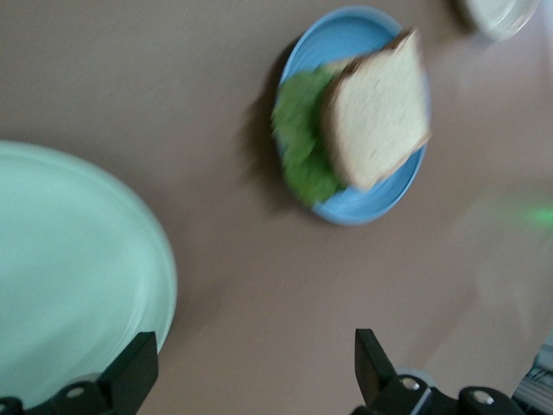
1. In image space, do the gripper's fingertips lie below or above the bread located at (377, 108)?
below
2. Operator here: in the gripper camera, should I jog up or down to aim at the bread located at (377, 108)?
up
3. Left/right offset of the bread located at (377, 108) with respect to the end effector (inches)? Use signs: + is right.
3.6
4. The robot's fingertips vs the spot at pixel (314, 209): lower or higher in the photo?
lower
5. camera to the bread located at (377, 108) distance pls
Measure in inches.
10.8
